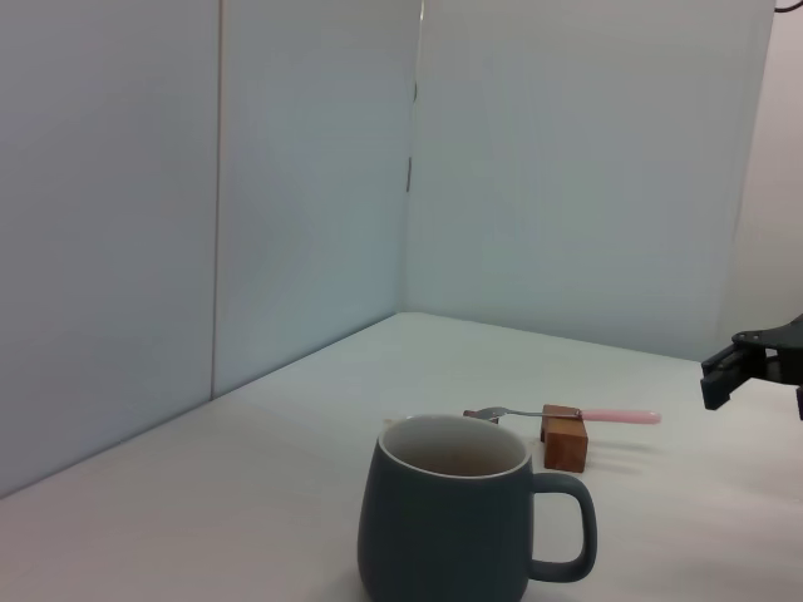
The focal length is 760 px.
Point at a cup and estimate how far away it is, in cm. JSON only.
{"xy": [453, 483], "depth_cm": 36.2}
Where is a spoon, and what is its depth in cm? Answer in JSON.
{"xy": [634, 417], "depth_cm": 62.4}
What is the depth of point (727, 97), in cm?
86.6
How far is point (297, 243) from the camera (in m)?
0.763
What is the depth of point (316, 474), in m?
0.550
